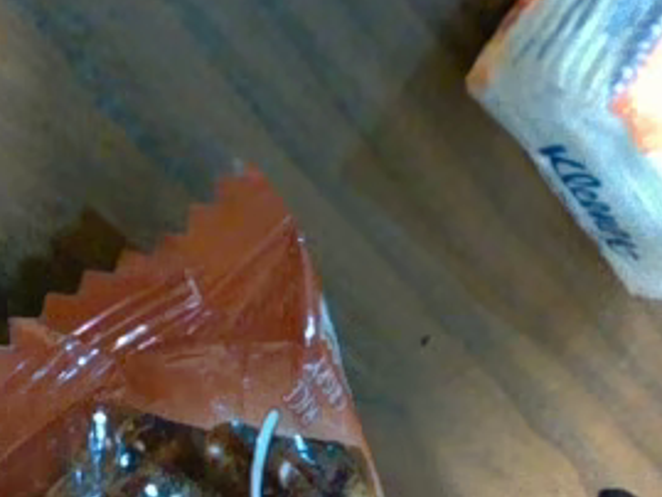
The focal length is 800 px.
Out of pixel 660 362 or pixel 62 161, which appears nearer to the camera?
pixel 62 161

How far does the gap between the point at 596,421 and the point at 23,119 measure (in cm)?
10.9

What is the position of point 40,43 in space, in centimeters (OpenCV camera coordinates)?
(-3.2, -2.2, 8.6)

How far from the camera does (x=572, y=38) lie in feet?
0.32

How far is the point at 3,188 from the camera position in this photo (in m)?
0.09

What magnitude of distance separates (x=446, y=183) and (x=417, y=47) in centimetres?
2.0

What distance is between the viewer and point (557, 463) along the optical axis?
14.1 centimetres

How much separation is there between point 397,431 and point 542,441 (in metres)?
0.03

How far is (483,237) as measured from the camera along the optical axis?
122 millimetres

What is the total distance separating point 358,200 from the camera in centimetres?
11.0

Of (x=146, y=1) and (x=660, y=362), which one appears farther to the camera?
(x=660, y=362)

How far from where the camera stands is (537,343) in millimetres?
133

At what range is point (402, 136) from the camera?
0.11 m

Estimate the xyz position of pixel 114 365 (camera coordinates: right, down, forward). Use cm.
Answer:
(-2.1, 1.2, 7.7)

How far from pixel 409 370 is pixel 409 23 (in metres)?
0.05

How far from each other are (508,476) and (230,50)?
0.09 metres

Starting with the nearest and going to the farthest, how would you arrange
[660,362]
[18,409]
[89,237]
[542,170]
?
[18,409] → [89,237] → [542,170] → [660,362]

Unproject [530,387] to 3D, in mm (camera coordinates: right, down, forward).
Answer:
(33, 23, 134)

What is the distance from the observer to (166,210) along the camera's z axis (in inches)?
3.80

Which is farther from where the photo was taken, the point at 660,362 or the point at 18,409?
the point at 660,362

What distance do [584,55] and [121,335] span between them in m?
0.06

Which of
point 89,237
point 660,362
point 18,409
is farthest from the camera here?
point 660,362

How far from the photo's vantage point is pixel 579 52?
96 millimetres
